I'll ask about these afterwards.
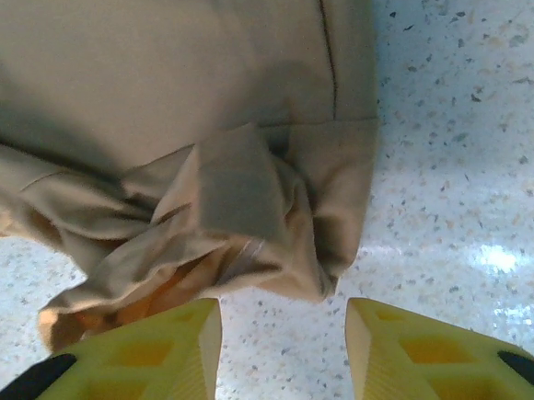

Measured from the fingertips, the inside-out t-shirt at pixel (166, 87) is 92 millimeters away.
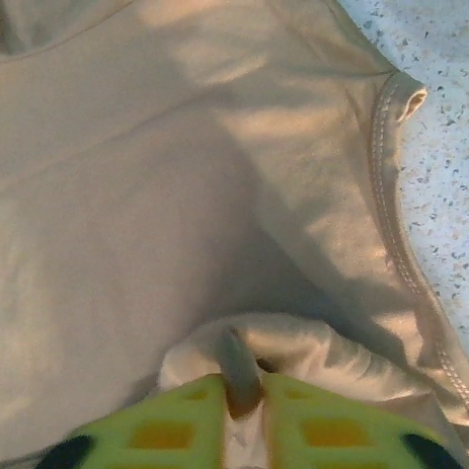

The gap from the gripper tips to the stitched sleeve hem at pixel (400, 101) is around 140 millimeters.
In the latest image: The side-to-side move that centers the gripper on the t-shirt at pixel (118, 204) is 68 millimeters to the left.
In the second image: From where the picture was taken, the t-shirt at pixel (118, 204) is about 213 millimeters away.
